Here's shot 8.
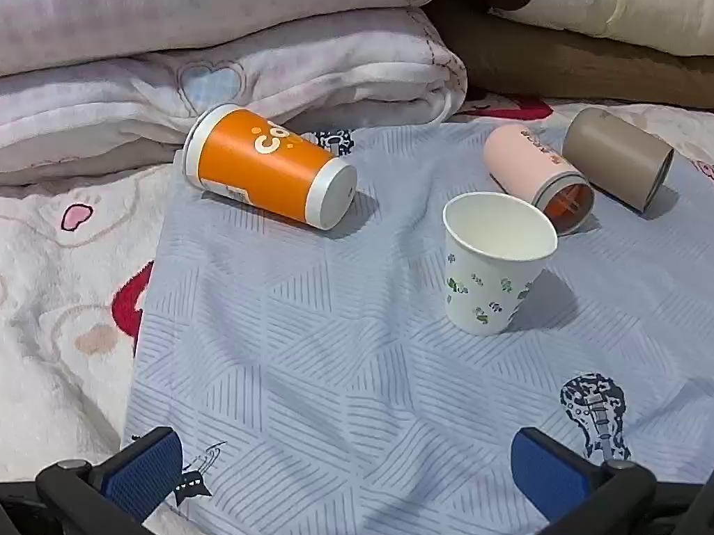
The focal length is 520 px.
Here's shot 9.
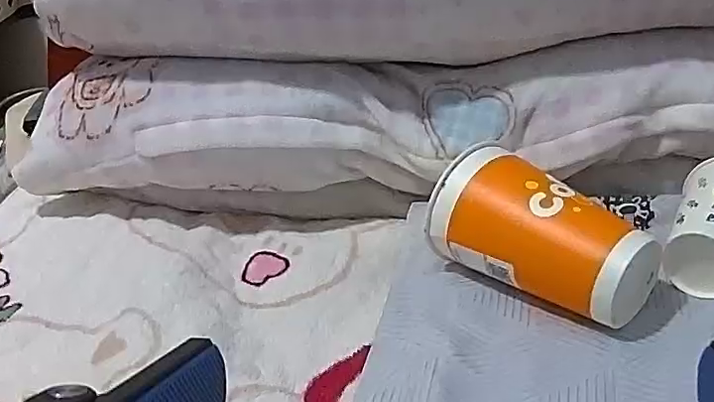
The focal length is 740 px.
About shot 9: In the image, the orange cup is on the right.
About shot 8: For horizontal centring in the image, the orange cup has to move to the right.
